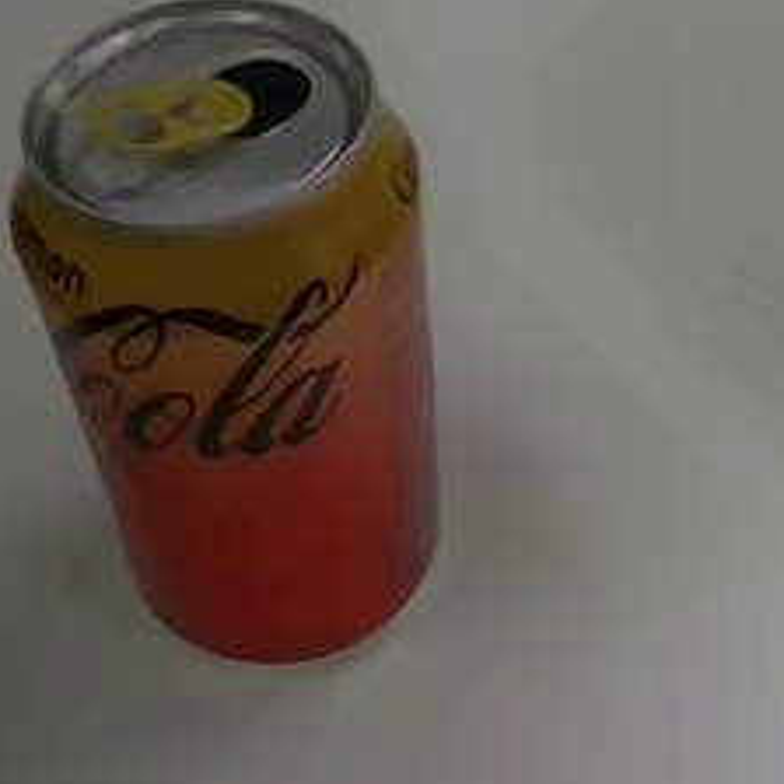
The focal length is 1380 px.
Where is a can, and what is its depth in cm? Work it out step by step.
Location: (236, 337)
Edge pixels: (70, 394), (425, 263)
Size in pixels = √((425 - 70)² + (394 - 263)²) = 378 px
True size ≈ 6.0 cm
Distance from the camera = focal length · true size / size in pixels = 1380 · 6.0 / 378 = 21.9 cm
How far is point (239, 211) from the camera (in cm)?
19.4
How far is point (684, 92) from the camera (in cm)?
39.9
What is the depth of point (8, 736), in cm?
26.5
